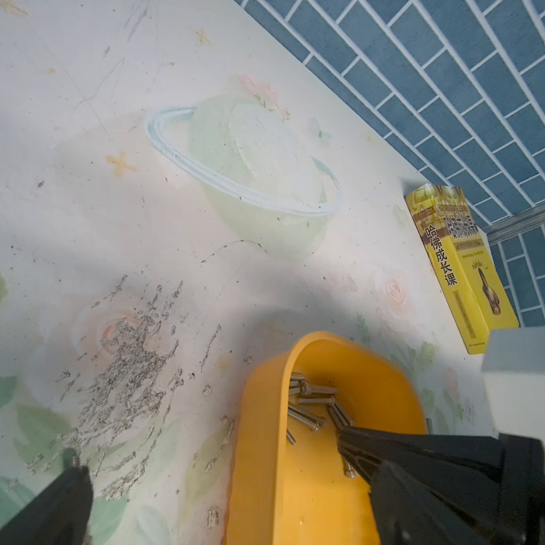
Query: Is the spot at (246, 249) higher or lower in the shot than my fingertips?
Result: higher
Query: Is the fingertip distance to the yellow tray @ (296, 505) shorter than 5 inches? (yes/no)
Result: no
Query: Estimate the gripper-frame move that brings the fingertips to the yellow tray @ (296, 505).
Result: right by 2.1 inches; down by 6.4 inches; forward by 3.3 inches
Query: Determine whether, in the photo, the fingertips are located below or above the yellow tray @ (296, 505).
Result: above
